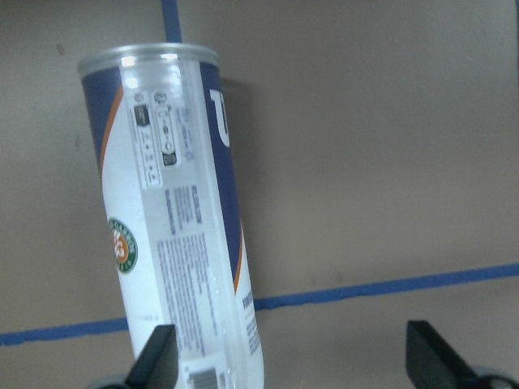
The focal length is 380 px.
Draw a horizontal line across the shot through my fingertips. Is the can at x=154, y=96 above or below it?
above

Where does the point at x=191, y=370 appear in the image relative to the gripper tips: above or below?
below

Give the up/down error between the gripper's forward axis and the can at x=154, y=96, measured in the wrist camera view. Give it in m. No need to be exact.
0.10 metres up

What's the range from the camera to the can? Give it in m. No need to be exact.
0.18 metres

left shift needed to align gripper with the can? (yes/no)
yes

